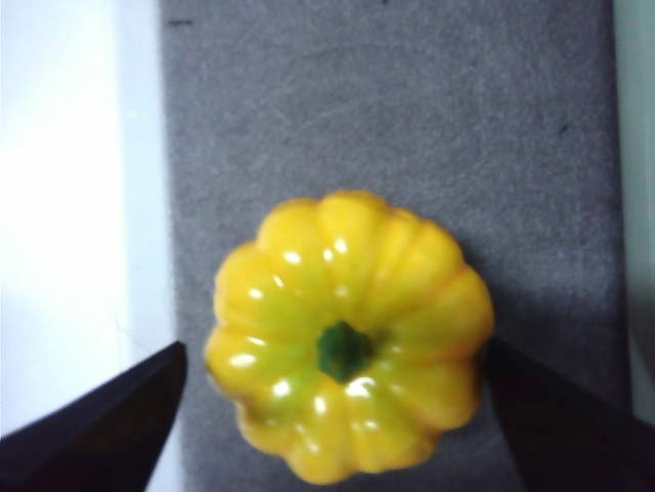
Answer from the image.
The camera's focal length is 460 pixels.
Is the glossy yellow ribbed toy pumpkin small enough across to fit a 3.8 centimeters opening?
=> No.
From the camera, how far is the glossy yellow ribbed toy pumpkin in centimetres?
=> 10.6
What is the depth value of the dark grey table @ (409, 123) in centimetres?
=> 16.4
